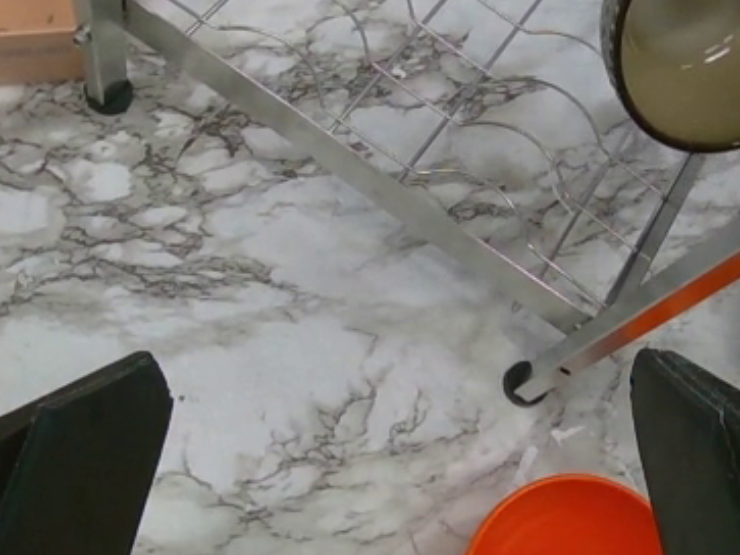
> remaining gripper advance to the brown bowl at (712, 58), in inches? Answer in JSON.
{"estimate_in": 8.6}
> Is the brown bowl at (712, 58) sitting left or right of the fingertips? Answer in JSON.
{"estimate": "right"}
